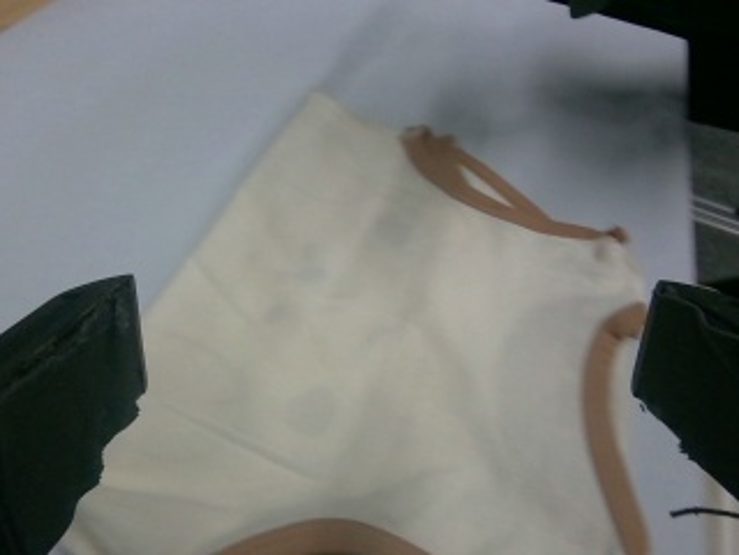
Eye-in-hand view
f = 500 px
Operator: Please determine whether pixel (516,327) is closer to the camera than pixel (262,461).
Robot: No
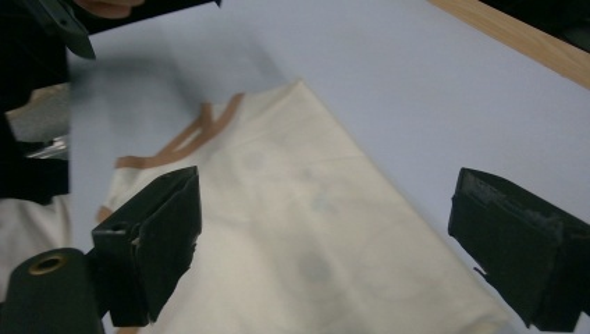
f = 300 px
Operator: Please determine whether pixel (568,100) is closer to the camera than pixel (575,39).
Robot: Yes
